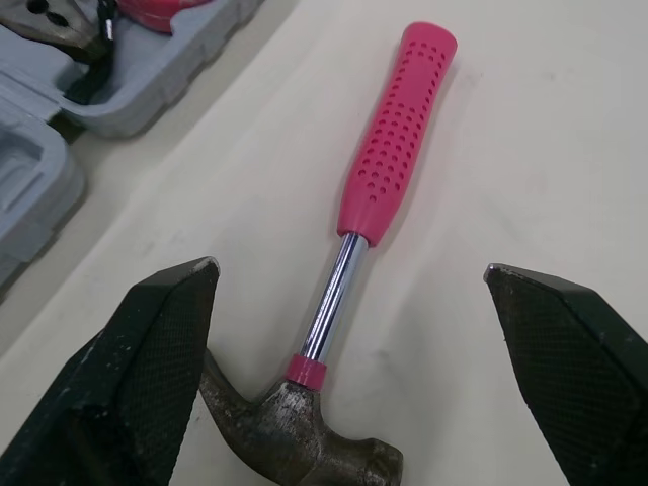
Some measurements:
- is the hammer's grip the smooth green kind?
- no, it's pink and dimpled
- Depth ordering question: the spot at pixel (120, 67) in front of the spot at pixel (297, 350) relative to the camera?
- Nope
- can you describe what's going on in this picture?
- a claw hammer with a pink grip and a shiny metal shaft lies on a pale surface, between two black gripper fingers. in the top left corner there's part of a grey plastic case with some tools in it.
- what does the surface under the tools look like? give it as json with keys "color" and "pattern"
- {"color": "off-white", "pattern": "plain"}
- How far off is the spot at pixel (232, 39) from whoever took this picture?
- 16.4 centimetres
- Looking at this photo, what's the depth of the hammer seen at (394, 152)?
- 14.0 centimetres
